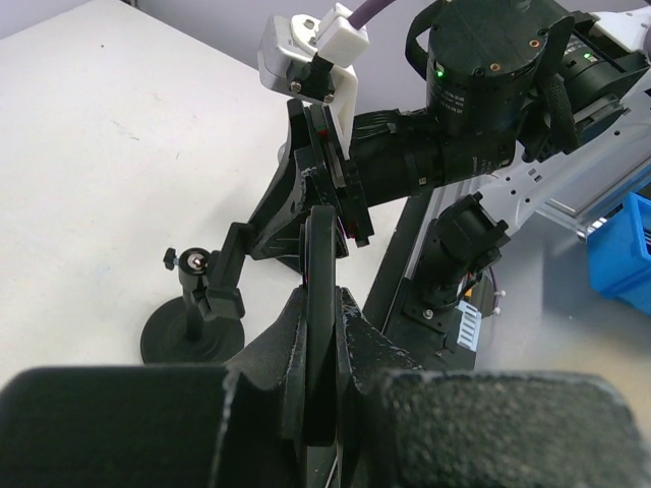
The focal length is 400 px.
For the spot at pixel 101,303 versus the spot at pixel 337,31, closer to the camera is the spot at pixel 337,31.
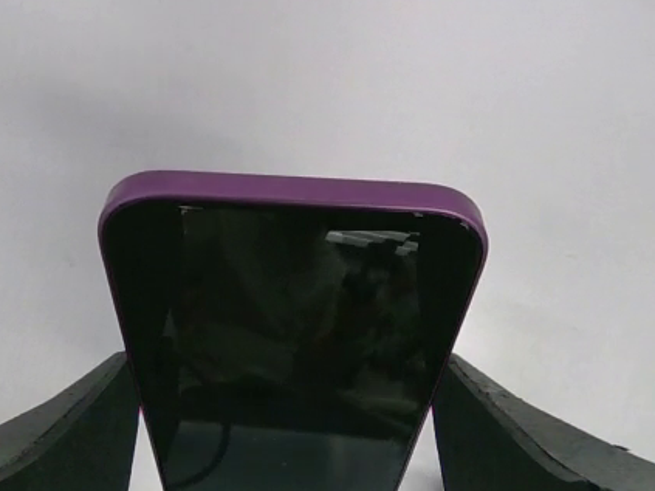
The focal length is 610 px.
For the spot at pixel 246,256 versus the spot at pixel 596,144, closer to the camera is the spot at pixel 246,256.
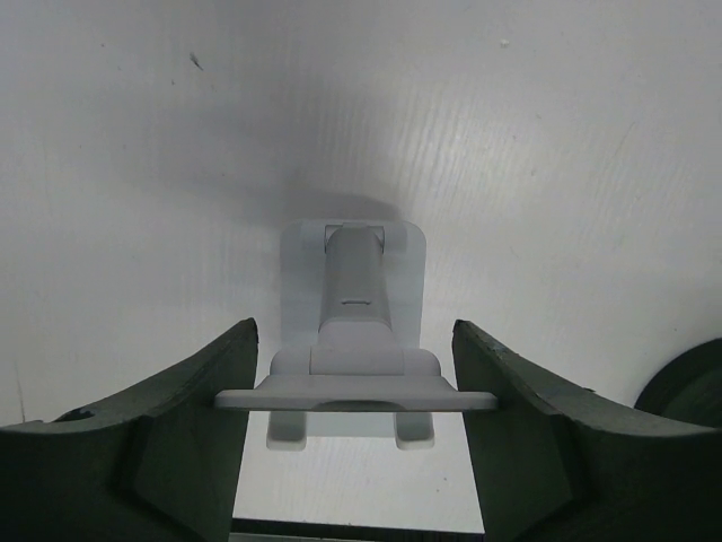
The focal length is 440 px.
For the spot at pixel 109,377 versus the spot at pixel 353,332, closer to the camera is the spot at pixel 353,332.
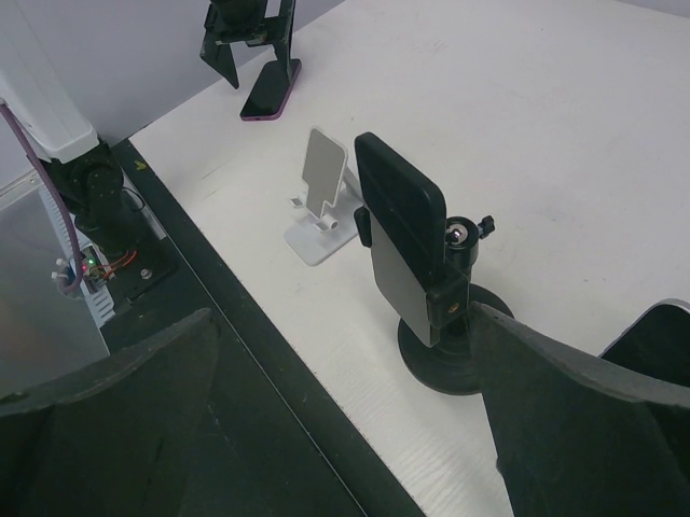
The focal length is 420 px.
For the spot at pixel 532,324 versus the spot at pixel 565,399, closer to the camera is the spot at pixel 565,399.
